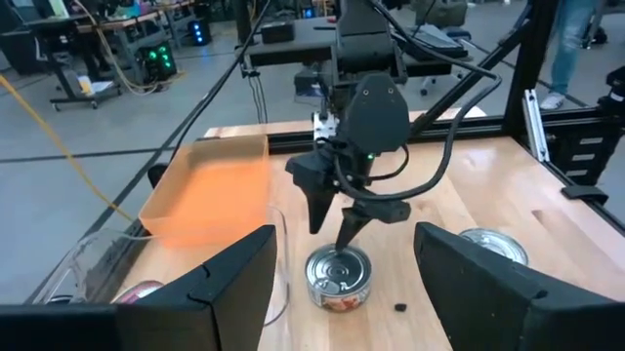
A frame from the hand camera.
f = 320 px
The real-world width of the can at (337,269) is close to 0.079m.
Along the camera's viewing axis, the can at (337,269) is 0.398m out.
